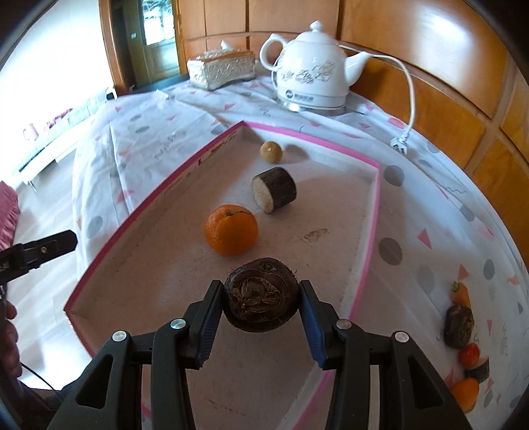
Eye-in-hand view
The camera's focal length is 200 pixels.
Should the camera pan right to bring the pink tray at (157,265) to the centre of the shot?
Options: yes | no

no

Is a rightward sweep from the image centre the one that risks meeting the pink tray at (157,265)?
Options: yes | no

no

